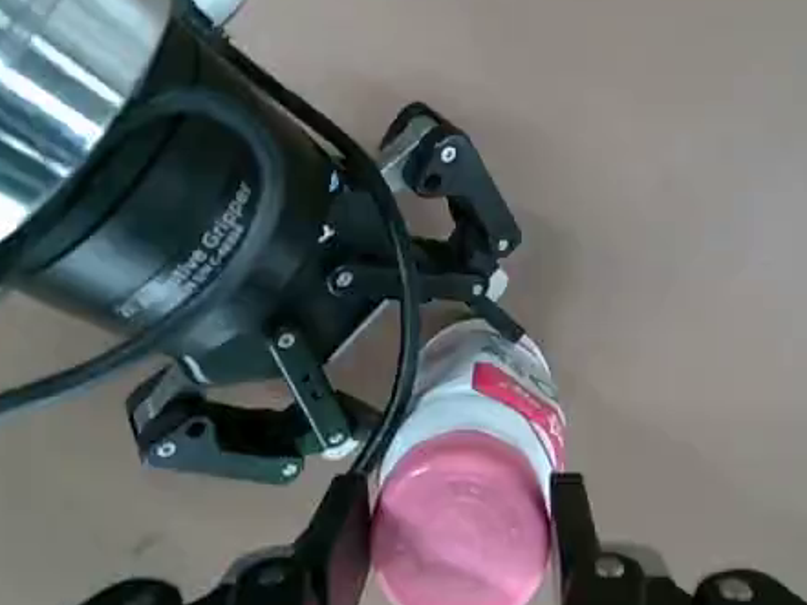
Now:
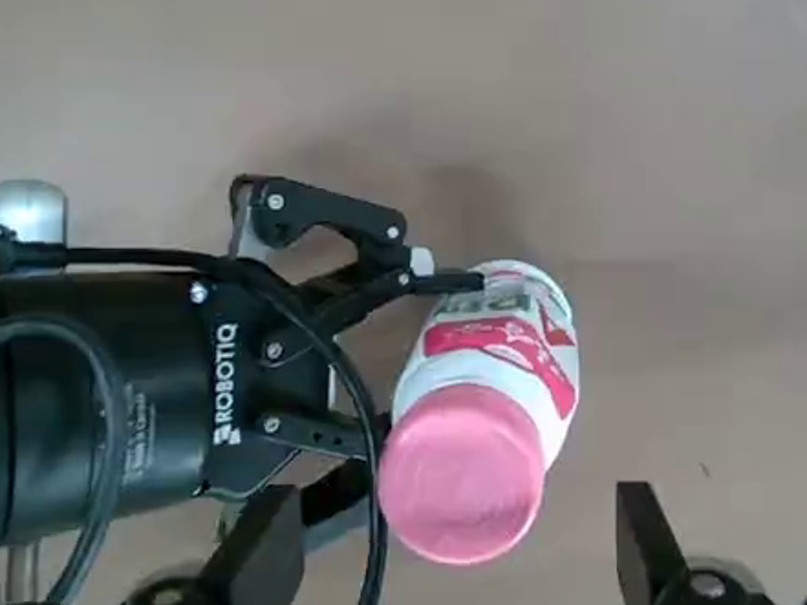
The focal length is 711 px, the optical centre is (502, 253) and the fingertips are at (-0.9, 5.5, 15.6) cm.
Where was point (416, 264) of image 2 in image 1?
[493, 283]
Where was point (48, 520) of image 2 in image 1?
[76, 297]
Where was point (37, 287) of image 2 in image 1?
[224, 75]
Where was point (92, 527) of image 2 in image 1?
[128, 346]
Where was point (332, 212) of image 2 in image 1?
[477, 195]
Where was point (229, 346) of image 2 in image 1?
[318, 248]
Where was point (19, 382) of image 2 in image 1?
[167, 154]
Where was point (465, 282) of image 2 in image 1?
[506, 328]
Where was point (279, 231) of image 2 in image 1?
[428, 179]
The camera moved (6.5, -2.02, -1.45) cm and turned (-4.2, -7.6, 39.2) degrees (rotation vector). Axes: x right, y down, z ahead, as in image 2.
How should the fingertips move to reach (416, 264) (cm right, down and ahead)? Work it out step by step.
Match in image 1: (493, 283)
Lens distortion: small
Corrected for the turn = (493, 283) rotated by (4.2, 7.6, -39.2) degrees = (584, 202)
Parallax in x = 584 - 416 = 168 px
Pixels from centre = 584 - 502 = 82 px
Depth = (focal length * move right - pixels from centre * move ahead) / parallax = (711 * 6.5 - 82 * (-1.45)) / 168 = (4621.5 - (-118.9)) / 168 = 4740.4 / 168 = 28.2 cm
Right of the camera = (x - centre x) * depth / focal length = (416 - 502) * 28.2 / 711 = -3.4 cm
Down from the camera = (y - centre y) * depth / focal length = (264 - 253) * 28.2 / 711 = 0.4 cm
From the fingertips = (right, down, depth) - fingertips = (-3.4, 0.4, 28.2) - (-0.9, 5.5, 15.6) = (-2.5, -5.1, 12.6) cm
Is that point where the fingertips would close? no
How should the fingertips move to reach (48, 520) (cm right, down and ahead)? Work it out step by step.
Match in image 1: (76, 297)
Lens distortion: small
Corrected for the turn = (76, 297) rotated by (4.2, 7.6, -39.2) degrees = (289, 458)
Parallax in x = 289 - 48 = 241 px
Pixels from centre = 289 - 502 = -213 px
Depth = (focal length * move right - pixels from centre * move ahead) / parallax = (711 * 6.5 - (-213) * (-1.45)) / 241 = (4621.5 - 308.85) / 241 = 4312.65 / 241 = 17.9 cm
Right of the camera: about -11.6 cm
Down from the camera: about 6.8 cm
From the fingertips = (right, down, depth) - fingertips = (-11.6, 6.8, 17.9) - (-0.9, 5.5, 15.6) = (-10.7, 1.3, 2.3) cm
Is that point where the fingertips would close? no
